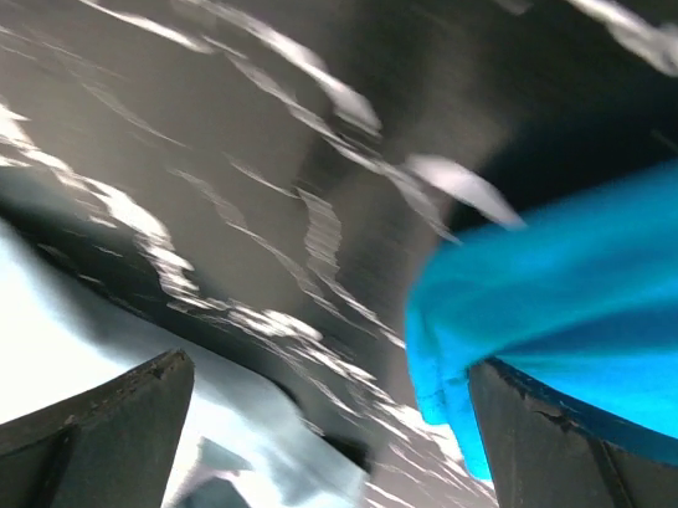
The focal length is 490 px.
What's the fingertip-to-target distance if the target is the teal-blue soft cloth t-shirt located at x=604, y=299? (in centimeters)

7.6 centimeters

